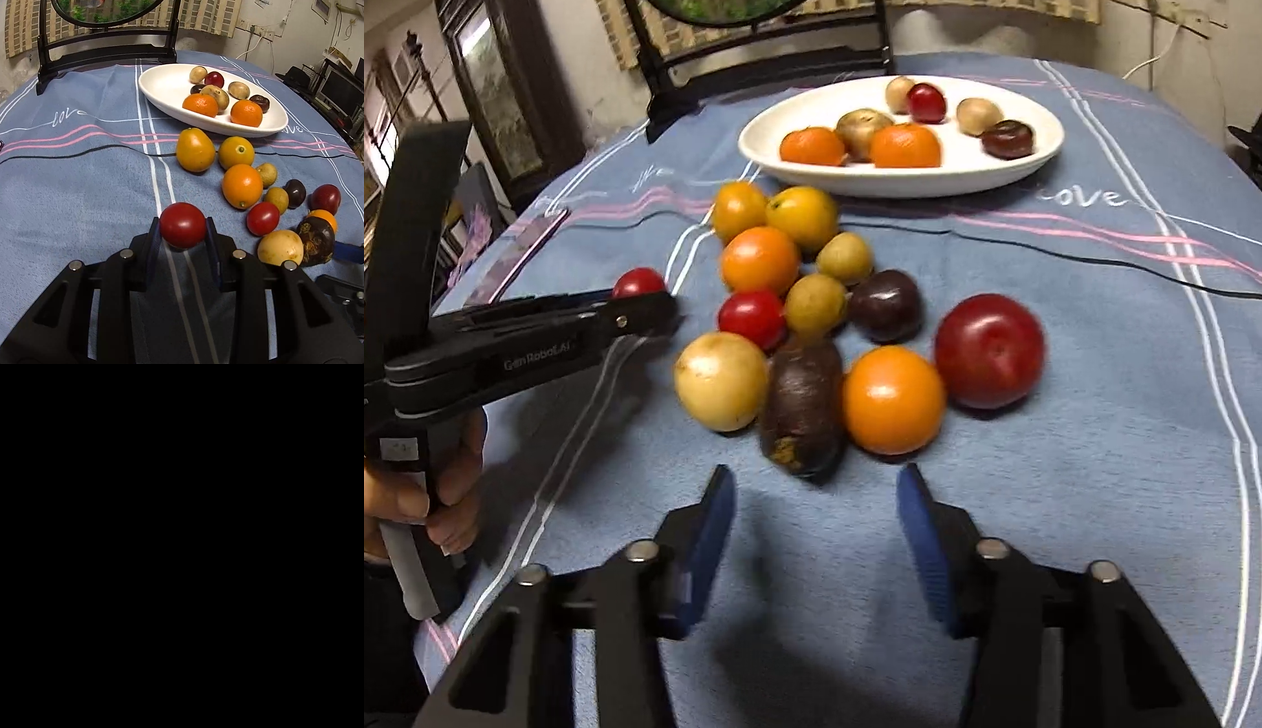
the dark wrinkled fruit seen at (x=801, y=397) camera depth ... 12 centimetres
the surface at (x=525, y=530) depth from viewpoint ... 14 centimetres
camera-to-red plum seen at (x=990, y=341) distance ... 12 centimetres
